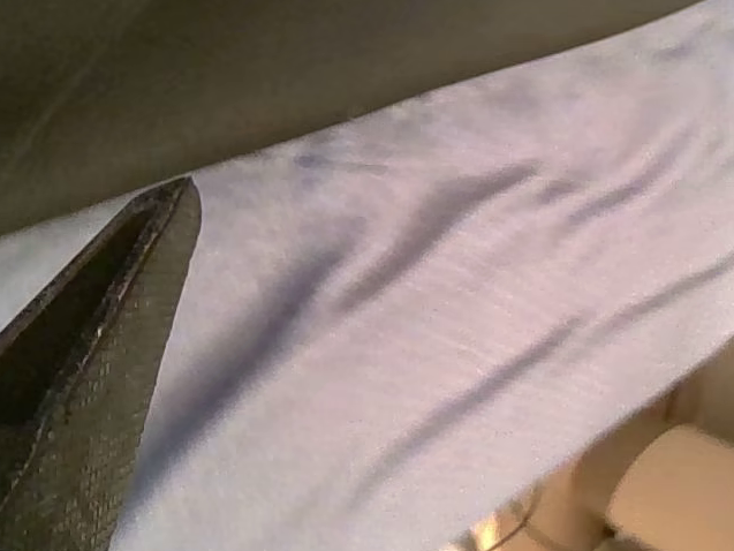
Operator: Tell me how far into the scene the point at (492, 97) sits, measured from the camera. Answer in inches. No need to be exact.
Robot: 11
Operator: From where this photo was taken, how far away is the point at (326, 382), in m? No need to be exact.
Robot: 0.26
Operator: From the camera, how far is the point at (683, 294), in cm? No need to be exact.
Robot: 43
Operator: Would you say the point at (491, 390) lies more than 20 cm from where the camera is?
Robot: Yes
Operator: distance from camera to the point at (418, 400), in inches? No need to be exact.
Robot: 12
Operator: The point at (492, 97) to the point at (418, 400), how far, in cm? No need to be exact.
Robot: 12
